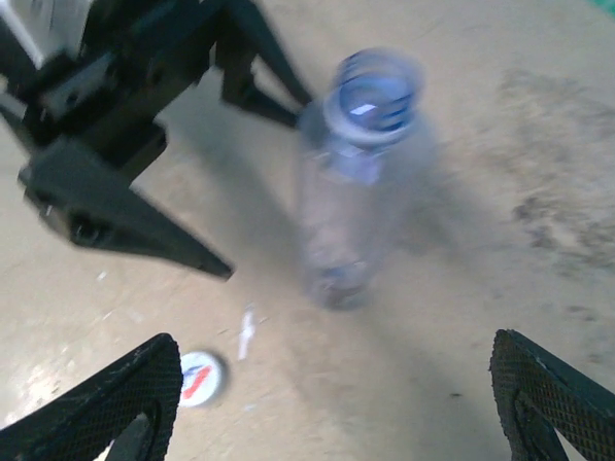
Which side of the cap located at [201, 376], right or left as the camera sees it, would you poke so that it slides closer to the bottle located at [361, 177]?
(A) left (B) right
A
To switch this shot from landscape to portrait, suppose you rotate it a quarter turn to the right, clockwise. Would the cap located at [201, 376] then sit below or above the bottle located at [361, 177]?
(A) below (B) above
B
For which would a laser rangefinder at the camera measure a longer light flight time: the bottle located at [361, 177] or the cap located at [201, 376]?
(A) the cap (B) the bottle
A
